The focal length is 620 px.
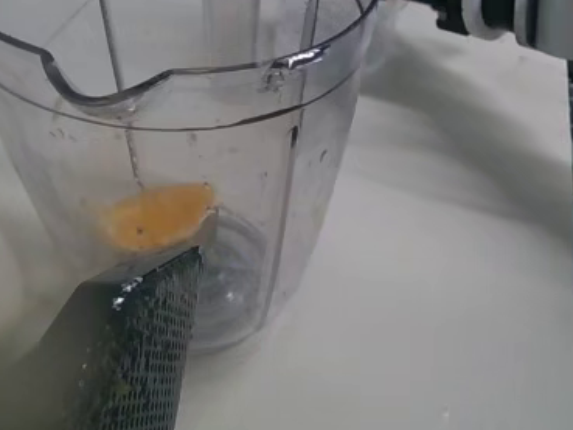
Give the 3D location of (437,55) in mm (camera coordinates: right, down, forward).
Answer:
(119, -127, 477)

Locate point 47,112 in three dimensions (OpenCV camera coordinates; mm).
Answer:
(-57, -25, 154)

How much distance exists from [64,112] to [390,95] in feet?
1.040

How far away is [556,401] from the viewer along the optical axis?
11.32 inches

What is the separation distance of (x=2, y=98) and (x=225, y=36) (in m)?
0.117

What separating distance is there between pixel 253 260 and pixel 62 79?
0.357ft

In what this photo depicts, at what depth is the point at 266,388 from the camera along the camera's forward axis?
0.284 metres

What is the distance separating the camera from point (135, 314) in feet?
0.234

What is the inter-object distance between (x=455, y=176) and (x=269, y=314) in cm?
16.9

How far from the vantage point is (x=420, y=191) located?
1.224 feet

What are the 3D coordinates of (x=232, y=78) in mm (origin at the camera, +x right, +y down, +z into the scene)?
(-12, -32, 145)

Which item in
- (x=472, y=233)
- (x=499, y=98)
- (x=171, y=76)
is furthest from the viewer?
(x=499, y=98)

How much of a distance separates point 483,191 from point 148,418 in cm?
33.7

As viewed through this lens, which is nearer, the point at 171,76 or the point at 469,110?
the point at 171,76

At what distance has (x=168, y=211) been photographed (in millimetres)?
187

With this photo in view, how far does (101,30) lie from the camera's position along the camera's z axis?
0.248m

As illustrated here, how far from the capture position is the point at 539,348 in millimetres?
306

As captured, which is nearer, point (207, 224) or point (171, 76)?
point (171, 76)

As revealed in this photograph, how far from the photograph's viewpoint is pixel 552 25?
0.364m

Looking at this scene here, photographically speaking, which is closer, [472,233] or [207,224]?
[207,224]

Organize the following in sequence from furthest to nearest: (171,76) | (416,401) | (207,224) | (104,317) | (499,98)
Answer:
(499,98) > (416,401) > (207,224) > (171,76) > (104,317)

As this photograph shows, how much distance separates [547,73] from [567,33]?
12.4cm

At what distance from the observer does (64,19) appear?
23.0 cm
